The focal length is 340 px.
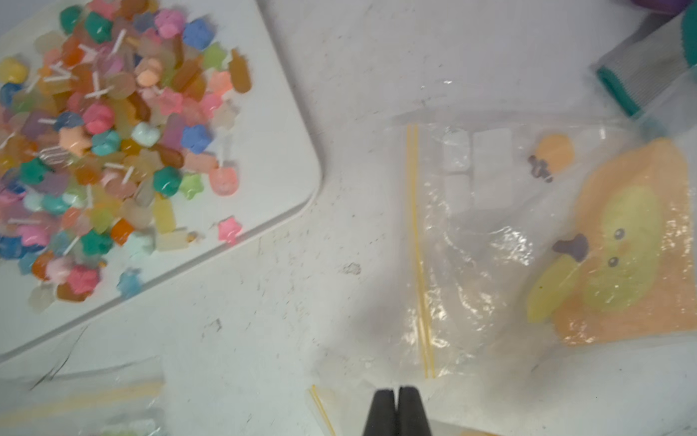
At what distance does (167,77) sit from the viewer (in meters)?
0.309

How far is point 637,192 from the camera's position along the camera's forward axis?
198mm

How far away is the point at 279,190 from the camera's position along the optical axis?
0.961 ft

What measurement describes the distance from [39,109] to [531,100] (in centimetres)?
43.0

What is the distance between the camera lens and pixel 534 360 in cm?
23.3

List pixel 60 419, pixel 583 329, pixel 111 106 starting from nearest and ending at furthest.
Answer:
pixel 583 329, pixel 111 106, pixel 60 419

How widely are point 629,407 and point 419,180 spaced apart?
0.709 ft

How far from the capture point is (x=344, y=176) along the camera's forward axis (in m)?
0.281

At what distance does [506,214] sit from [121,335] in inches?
13.73

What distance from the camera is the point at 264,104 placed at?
29.9 cm

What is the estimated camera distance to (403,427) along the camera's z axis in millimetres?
76

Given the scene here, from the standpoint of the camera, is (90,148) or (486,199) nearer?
(486,199)

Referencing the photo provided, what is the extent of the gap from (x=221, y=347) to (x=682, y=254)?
35.8 centimetres

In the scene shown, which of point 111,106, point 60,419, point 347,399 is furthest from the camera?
point 60,419

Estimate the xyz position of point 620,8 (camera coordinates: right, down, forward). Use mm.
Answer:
(206, -147, 226)

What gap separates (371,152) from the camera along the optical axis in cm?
27.5

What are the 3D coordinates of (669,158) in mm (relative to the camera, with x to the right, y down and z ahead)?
(209, -36, 191)

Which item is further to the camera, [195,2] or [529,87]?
[195,2]

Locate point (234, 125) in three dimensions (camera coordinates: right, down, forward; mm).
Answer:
(-96, -74, 307)

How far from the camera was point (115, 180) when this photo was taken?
12.27 inches

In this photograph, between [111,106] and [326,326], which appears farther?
[111,106]

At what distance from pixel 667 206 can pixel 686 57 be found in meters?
0.097

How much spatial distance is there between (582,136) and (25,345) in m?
0.517
